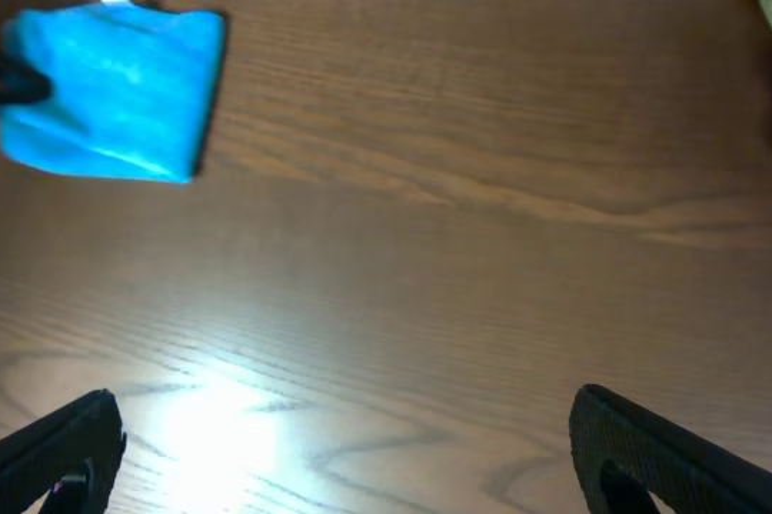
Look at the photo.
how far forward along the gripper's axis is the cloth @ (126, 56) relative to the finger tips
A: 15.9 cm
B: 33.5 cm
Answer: B
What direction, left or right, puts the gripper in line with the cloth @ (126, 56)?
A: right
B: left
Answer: B
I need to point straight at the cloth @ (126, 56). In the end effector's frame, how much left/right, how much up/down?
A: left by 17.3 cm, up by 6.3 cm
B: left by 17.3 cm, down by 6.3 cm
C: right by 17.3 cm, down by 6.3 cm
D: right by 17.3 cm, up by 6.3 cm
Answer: A
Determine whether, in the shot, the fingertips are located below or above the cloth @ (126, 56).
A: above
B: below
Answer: B
